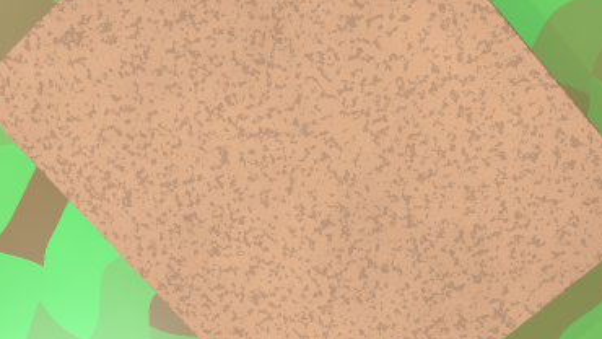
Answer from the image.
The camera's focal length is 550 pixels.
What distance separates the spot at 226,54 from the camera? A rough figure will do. 175 mm
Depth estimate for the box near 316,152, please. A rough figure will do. 175 mm
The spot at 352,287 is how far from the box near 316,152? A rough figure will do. 45 mm
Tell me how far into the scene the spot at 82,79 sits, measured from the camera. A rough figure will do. 180 mm
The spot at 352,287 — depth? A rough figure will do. 178 mm
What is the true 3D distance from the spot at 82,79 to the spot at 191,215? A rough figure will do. 55 mm
